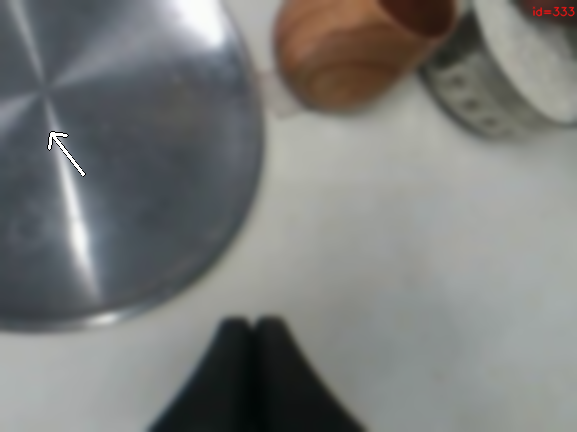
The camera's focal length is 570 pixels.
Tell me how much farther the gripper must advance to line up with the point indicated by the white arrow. about 5 inches
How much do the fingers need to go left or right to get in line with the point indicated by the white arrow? left 3 inches
